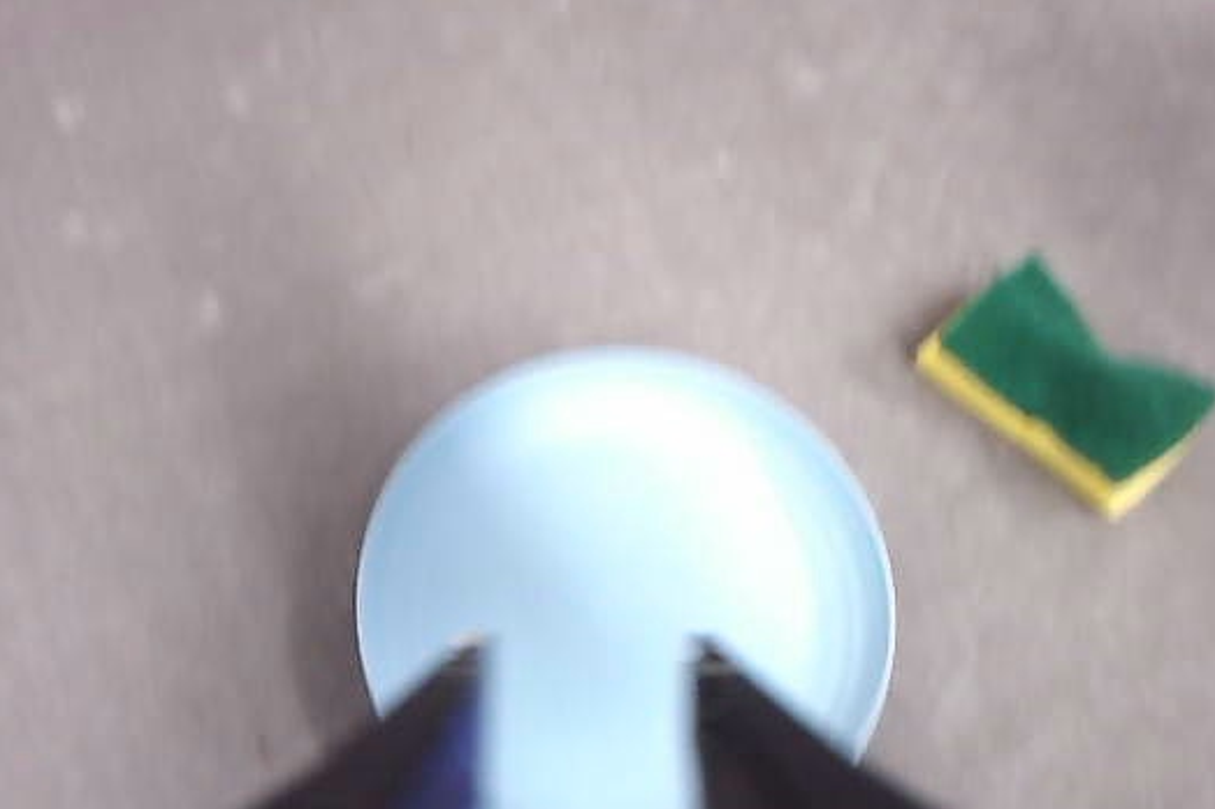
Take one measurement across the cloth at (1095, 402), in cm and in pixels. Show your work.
Real span ≈ 10.6 cm
Edge pixels: (965, 300), (1175, 464)
Span in the image = √((1175 − 965)² + (464 − 300)²) = 266 px
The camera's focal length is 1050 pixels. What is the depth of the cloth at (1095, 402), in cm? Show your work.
Depth = focal length × real span ÷ span in the image = 1050 × 10.6 ÷ 266 = 41.8 cm
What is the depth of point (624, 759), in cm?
38.5
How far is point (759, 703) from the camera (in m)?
0.11
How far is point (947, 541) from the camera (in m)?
0.43
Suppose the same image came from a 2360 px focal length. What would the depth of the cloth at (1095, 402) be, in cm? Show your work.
Depth = focal length × real span ÷ span in the image = 2360 × 10.6 ÷ 266 = 94.0 cm
